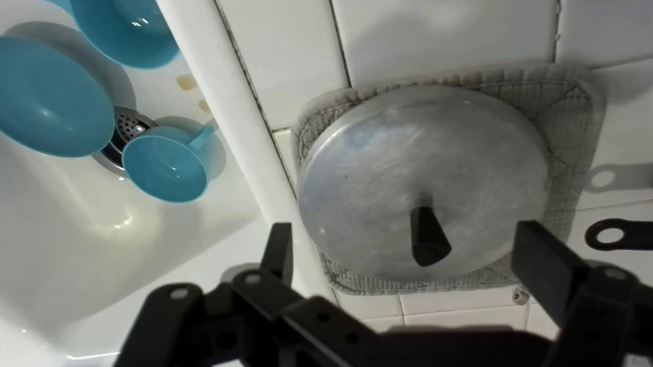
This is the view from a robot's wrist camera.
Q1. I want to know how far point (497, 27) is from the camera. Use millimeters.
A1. 212 mm

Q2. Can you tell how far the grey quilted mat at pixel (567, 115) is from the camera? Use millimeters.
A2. 232 mm

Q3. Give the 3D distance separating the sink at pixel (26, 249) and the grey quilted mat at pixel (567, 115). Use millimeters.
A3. 579 mm

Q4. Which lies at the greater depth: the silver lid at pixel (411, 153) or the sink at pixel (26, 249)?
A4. the sink

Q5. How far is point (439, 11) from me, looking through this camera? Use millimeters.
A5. 209 mm

